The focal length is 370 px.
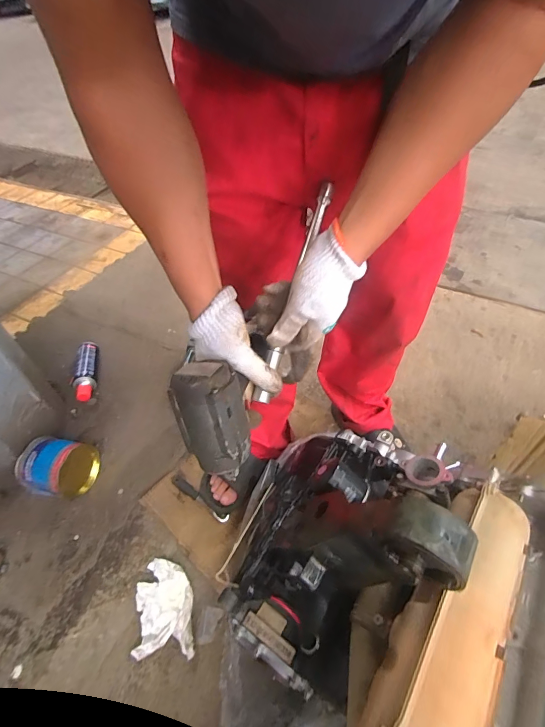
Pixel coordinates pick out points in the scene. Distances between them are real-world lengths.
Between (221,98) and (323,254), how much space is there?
0.792 feet

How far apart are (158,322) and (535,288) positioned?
131.6 centimetres

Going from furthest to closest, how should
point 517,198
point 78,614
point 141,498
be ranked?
point 517,198
point 141,498
point 78,614

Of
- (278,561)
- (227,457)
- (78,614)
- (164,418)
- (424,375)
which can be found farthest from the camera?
(424,375)

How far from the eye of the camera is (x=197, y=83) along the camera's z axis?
43.4cm

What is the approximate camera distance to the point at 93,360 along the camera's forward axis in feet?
3.491

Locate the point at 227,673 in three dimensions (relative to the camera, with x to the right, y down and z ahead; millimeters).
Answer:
(-73, 499, 596)

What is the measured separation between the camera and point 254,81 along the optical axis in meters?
0.430

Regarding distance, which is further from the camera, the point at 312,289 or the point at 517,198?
the point at 517,198

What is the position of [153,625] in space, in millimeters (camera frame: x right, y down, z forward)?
(-219, 485, 684)

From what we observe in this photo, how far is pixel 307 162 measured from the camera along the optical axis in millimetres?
462

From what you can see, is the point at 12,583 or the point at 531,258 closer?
the point at 12,583

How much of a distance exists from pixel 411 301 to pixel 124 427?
74.9 cm

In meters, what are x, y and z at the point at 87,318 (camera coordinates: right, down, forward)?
(-0.634, -0.153, 1.267)

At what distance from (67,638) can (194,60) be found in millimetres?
916

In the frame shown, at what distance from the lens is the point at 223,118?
1.476ft

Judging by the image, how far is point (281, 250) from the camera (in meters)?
0.565

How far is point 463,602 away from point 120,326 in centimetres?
115.1

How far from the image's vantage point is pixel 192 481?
2.761 feet

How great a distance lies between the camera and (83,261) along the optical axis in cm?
148.4

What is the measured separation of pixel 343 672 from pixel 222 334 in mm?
427

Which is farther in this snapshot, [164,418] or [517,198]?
[517,198]

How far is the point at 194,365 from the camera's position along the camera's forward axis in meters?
0.369
